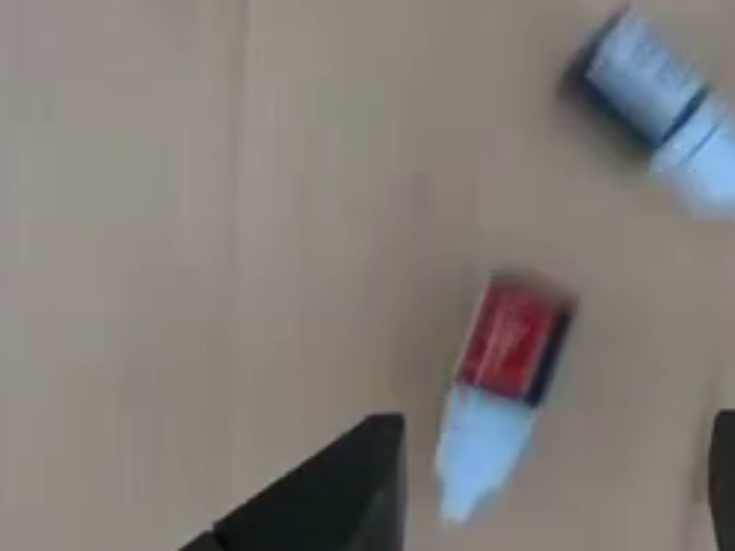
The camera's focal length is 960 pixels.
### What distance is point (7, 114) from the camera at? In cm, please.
19.2 centimeters

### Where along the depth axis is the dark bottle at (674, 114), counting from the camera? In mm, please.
174 millimeters

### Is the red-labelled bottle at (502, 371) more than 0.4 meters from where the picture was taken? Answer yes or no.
no

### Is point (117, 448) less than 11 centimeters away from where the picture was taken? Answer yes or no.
no

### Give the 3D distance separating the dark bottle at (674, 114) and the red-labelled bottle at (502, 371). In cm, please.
5.7 centimeters

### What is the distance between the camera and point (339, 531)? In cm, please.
7.5 centimeters

